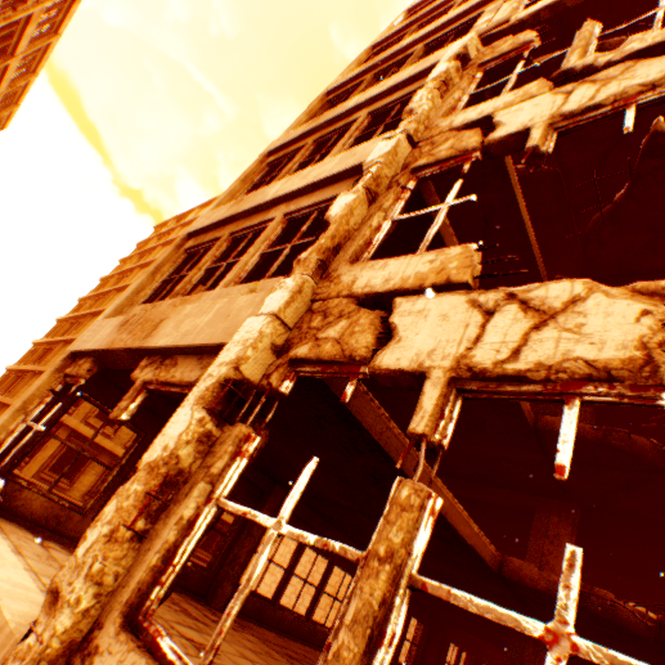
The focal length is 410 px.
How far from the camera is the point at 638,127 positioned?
27.9ft

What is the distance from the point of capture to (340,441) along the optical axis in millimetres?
5208

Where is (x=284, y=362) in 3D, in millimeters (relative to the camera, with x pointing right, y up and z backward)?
(-365, -239, -3228)

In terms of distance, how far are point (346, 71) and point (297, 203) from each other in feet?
27.0

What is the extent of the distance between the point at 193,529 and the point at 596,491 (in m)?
9.98

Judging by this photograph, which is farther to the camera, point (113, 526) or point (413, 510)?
point (113, 526)

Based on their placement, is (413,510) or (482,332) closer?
(413,510)

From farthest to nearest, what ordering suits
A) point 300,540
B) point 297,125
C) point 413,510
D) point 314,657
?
point 297,125 > point 314,657 > point 300,540 > point 413,510

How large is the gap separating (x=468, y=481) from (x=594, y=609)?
6023mm

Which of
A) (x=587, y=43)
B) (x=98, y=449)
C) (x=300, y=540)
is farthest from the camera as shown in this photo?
(x=98, y=449)

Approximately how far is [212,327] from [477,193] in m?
6.54

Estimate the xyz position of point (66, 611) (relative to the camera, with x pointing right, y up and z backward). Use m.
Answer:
(-1.49, -1.57, -2.29)

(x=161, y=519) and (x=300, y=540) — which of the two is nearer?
(x=300, y=540)

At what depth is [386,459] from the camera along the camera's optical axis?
4.95 meters

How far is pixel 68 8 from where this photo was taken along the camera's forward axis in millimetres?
23665

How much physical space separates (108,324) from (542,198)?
10.5 m

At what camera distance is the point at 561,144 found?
9.53 meters

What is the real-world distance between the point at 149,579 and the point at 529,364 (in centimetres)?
245

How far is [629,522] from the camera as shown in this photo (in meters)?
9.50

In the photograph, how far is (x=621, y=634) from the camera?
20.9ft

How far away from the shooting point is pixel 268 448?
7167 mm

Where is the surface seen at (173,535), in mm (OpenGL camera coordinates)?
(-976, -1255, -2502)

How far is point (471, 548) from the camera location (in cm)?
635
